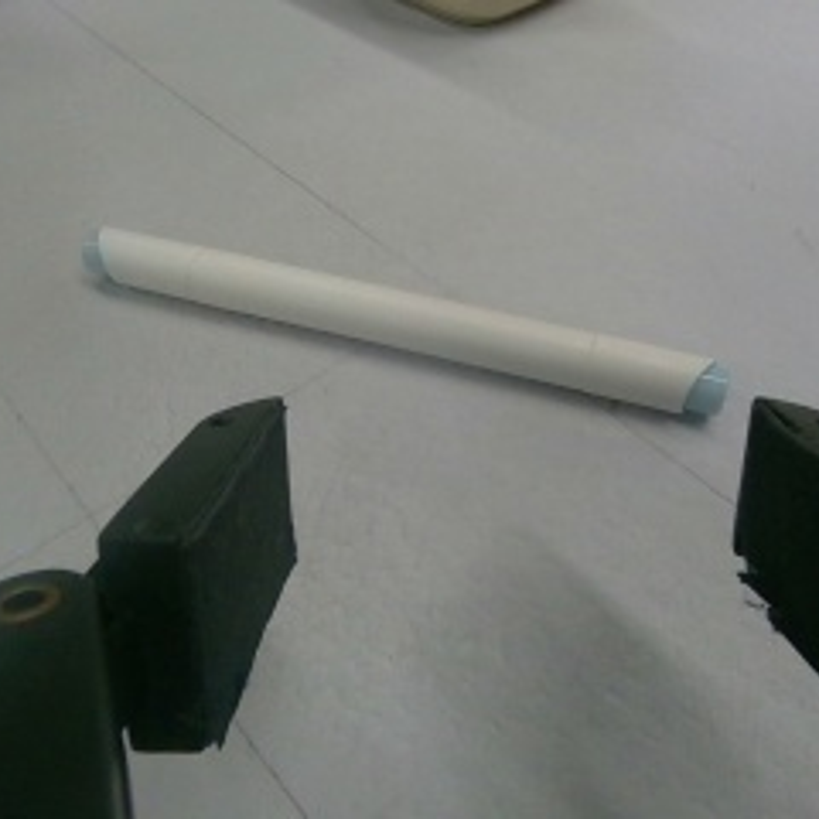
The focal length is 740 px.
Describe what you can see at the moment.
A white tube-like object with light blue ends lies on a pale grey surface marked with thin lines. My two dark gripper fingers are open in the foreground. Part of a tan object shows at the top edge.

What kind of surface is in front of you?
It is a flat, pale grey surface with a few thin dark lines across it.

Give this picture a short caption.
Open gripper near a white tube

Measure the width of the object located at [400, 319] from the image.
Roughly 1.2 cm

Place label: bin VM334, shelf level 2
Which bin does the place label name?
Bin VM334

